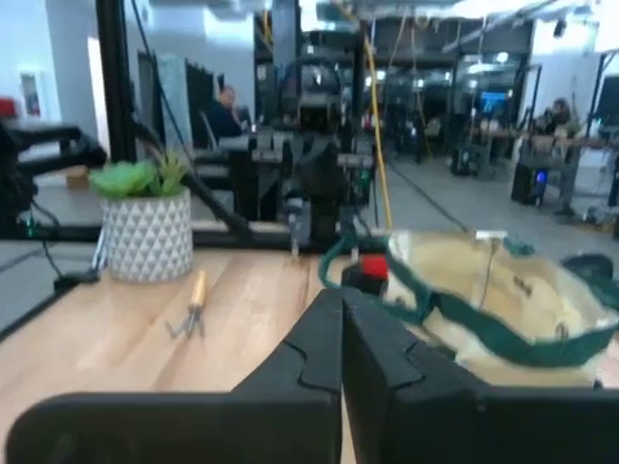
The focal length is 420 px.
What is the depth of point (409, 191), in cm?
572.6
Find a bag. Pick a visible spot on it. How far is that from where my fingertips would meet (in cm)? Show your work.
Where the fingertips would meet: pixel (340, 305), depth ≈ 10.9 cm
Bag: pixel (528, 317), depth ≈ 33.2 cm
Forward = object depth - fingertip depth = 33.2 - 10.9 = 22.3 cm
Right of the fingertips ≈ 17.2 cm
Down from the fingertips ≈ 4.8 cm
Distance = √(forward² + right² + down²) = √(22.3² + 17.2² + 4.8²) = 28.6 cm
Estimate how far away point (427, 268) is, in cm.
40.7
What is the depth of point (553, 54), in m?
5.203
